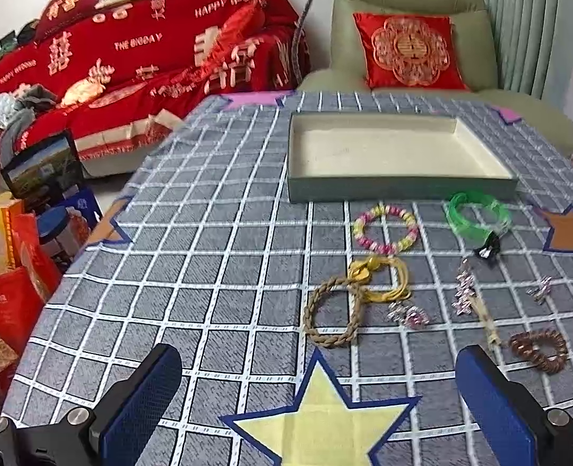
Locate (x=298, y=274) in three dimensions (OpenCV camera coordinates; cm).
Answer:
(1.1, 3.7, 28.6)

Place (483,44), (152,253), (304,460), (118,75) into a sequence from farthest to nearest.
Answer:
(118,75)
(483,44)
(152,253)
(304,460)

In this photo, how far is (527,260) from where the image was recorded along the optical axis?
27.1cm

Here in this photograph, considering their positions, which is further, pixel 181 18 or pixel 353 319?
pixel 181 18

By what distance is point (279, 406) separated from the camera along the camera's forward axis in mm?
196

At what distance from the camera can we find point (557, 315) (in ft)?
0.71

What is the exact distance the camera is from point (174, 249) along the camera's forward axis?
0.32 meters

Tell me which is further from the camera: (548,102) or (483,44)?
(483,44)

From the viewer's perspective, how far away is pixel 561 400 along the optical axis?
15.9 cm

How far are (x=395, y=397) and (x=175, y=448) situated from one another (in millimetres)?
153

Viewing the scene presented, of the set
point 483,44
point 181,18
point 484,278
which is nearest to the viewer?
point 484,278

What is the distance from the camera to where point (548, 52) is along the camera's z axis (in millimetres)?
826

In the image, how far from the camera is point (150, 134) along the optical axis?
1.14 meters

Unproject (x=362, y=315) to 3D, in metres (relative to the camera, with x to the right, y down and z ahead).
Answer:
(0.059, 0.065, 0.248)

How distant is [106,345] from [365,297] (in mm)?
226

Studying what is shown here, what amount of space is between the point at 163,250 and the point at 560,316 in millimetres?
396

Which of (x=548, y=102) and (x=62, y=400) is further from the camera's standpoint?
(x=548, y=102)

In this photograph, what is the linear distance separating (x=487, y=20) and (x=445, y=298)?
61.59 inches

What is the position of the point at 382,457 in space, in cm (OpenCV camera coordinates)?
(5.6, 13.8, 16.1)

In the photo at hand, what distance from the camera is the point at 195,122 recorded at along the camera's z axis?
0.59 meters

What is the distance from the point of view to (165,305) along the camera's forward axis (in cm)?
26.9

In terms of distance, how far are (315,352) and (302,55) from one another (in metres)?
1.61

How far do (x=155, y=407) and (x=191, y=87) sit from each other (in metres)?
1.22
